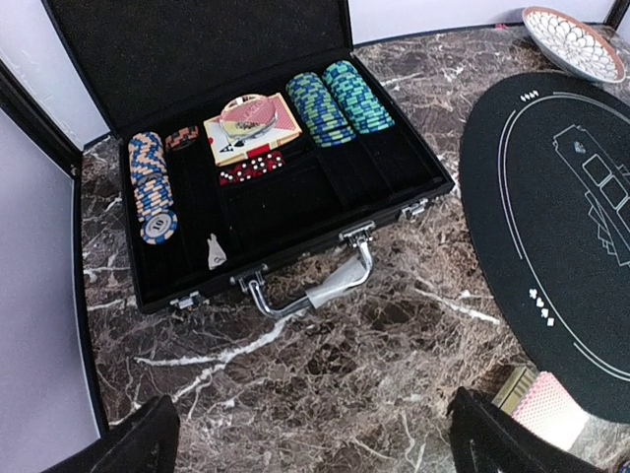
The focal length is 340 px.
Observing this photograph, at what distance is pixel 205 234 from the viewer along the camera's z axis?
0.988ft

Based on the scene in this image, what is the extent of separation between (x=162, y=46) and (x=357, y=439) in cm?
40.4

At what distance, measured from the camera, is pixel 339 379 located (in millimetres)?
253

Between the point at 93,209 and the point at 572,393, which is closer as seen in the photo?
the point at 572,393

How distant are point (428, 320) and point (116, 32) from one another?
39.7 centimetres

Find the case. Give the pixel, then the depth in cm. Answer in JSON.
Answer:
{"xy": [295, 236], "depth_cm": 26.7}

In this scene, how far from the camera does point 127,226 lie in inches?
11.37

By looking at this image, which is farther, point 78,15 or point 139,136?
point 139,136

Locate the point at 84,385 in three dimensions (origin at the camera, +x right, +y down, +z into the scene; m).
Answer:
(-0.251, 0.167, 0.299)

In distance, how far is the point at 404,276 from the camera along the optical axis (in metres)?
0.28

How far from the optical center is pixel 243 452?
0.23 meters

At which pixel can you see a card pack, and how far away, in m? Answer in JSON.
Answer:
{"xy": [228, 152], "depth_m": 0.319}

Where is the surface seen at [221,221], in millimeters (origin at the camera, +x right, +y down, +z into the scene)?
(-78, -15, 305)

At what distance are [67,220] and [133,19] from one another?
0.28m

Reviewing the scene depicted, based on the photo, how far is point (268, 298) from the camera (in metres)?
0.29

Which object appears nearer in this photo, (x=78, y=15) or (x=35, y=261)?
(x=78, y=15)

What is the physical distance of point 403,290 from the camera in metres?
0.28

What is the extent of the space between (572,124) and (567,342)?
0.951ft

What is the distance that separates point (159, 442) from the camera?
79 millimetres
